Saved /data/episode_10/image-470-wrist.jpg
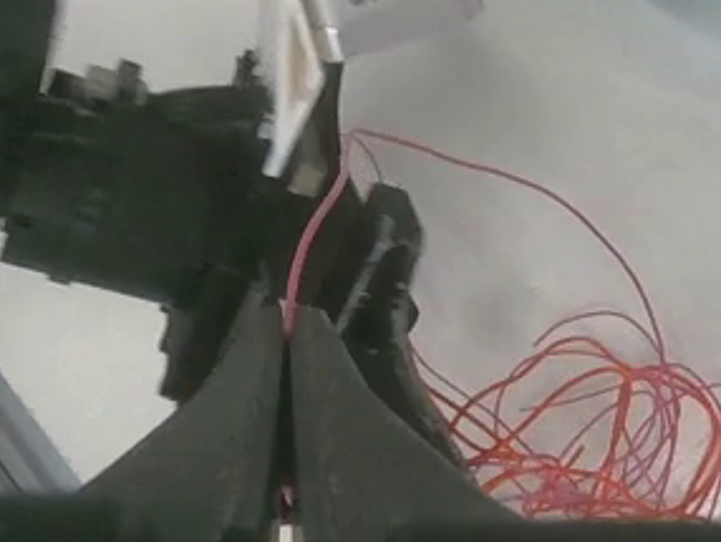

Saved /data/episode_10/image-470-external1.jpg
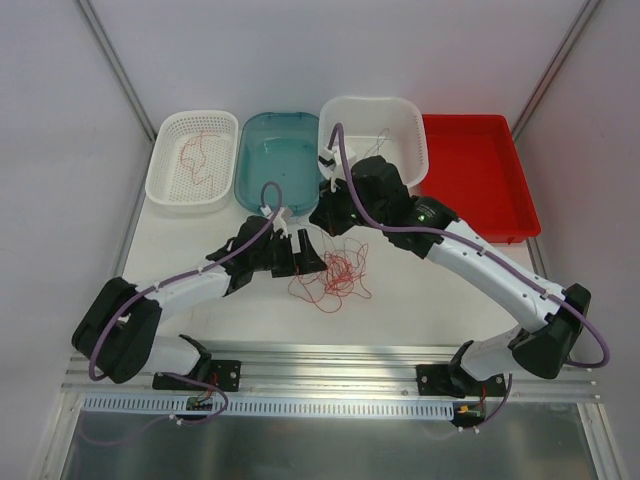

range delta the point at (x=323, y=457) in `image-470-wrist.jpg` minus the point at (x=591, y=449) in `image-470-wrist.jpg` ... -315mm.
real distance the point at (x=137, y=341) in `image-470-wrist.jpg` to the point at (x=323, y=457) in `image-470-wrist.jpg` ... 380mm.
